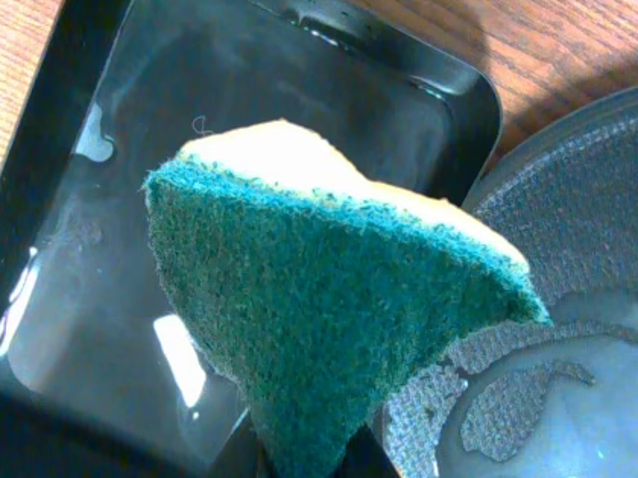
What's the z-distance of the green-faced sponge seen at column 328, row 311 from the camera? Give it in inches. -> 2.6
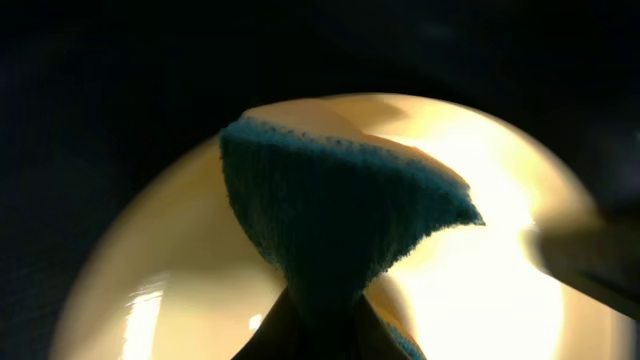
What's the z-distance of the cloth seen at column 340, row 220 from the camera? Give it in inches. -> 2.9
